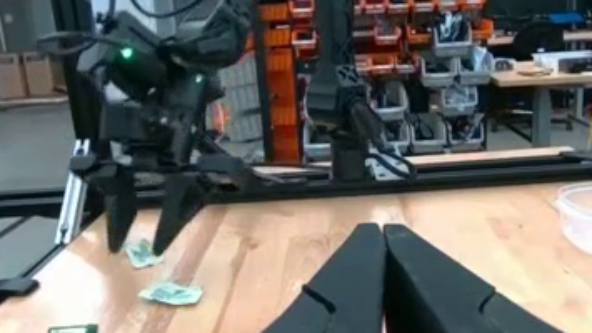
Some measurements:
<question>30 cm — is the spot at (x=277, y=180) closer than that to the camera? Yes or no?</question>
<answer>No.</answer>
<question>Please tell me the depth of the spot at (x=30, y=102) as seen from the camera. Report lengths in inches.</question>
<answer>Roughly 213.1 in.</answer>
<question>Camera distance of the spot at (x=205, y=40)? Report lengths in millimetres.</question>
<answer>Roughly 572 mm.</answer>
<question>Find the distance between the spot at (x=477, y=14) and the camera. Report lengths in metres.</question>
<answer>Roughly 2.133 m.</answer>
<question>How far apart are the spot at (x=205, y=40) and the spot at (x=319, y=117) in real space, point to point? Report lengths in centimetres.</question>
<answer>Roughly 22.6 cm.</answer>
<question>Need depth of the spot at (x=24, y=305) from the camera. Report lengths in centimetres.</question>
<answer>Roughly 53.6 cm.</answer>
